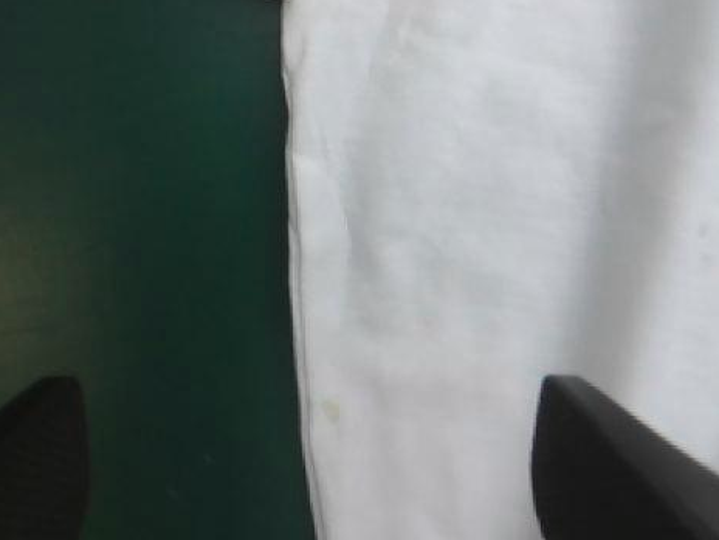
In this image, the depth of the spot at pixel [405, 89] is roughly 18cm.
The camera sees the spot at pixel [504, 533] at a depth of 21cm.
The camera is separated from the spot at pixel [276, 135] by 18cm.
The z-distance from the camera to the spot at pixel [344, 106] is 18cm.
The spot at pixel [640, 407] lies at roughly 20cm from the camera.
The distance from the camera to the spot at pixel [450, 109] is 18cm.
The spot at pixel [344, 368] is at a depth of 20cm.
